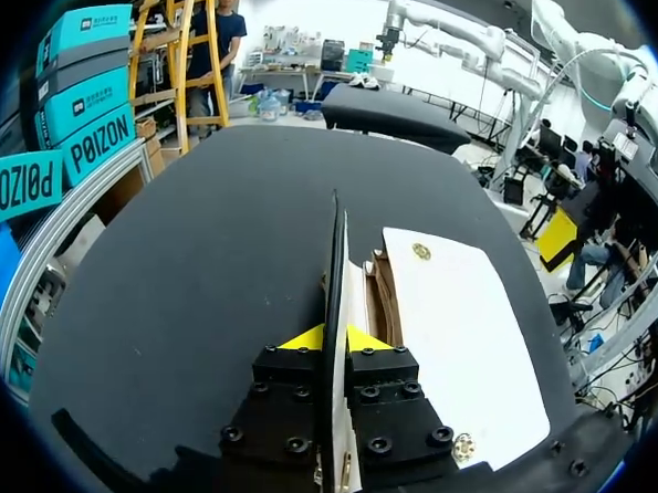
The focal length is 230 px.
What's the camera depth reading for the surface at (512,222), in m?
=> 1.445
Quick check: how far is the surface at (146,281) from the surface at (512,222), in m?
=> 2.096
What distance separates the surface at (146,281) from the camera, in m?
=> 0.208
Which of the surface at (368,76) and the surface at (209,353) is at the greater distance from the camera?
=> surface at (368,76)
What is the distance between the camera and the surface at (262,293), in m?
=> 0.221
Quick one: depth of the surface at (212,251), in m?
=> 0.252
depth of the surface at (143,178)
[m]
=> 0.712
Distance, the surface at (143,178) to the surface at (212,251), in m?
=> 0.833
